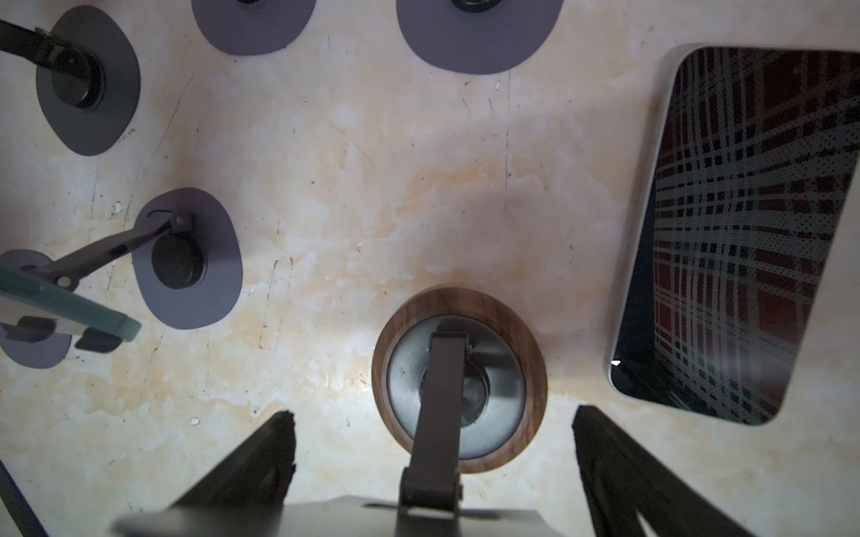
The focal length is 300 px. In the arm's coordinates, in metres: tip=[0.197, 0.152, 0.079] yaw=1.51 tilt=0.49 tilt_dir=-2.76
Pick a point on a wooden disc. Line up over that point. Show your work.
Wooden disc: pixel (446, 300)
Spot straight below the gripper: (439, 416)
Offset right in the picture: about -0.007 m, ignoring height (the point only appears right of the landing spot because of the viewpoint)
Offset up in the picture: about 0.030 m
Picture right, in the arm's axes = (cos(yaw), sin(yaw)) = (cos(1.51), sin(1.51)) = (0.061, 0.998)
Picture up, in the arm's axes = (-sin(yaw), cos(yaw)) = (-0.998, 0.061)
Move = offset right * picture right + offset up * picture up = -0.007 * (0.061, 0.998) + 0.030 * (-0.998, 0.061) = (-0.030, -0.005) m
New position = tip + move = (0.197, 0.152) + (-0.030, -0.005) = (0.167, 0.147) m
Length of the move = sqrt((-0.030)^2 + (-0.005)^2) = 0.030 m
Lined up to begin with (within 0.02 m)? 0.030 >= 0.02, so no
